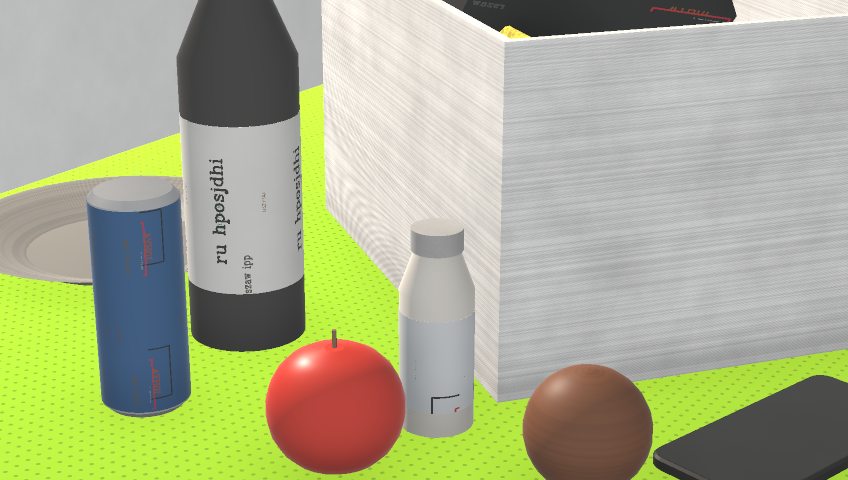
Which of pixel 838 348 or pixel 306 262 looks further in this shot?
pixel 306 262

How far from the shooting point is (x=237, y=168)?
3.124ft

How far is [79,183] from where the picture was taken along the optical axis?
125.7 cm

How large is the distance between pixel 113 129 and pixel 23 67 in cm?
13.2

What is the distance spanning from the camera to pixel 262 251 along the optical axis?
97.4 cm

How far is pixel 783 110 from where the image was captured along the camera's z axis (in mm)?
924

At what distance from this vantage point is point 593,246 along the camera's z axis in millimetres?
912

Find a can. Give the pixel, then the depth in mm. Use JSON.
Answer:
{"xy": [139, 295], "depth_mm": 876}

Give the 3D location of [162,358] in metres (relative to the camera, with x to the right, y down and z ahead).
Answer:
(-0.151, 0.069, 0.894)

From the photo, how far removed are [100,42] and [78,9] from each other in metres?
0.043

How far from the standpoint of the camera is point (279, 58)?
0.944m

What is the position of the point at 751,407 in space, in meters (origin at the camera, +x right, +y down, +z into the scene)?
(0.191, 0.098, 0.902)

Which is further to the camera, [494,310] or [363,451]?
[494,310]

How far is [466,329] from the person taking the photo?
34.18 inches

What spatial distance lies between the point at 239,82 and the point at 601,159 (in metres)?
0.223

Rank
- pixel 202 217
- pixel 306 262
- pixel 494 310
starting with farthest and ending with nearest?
pixel 306 262
pixel 202 217
pixel 494 310

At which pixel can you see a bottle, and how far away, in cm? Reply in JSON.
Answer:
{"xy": [437, 331], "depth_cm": 86.0}

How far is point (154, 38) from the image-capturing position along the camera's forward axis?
1.499 metres

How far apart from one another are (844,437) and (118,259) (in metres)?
0.420
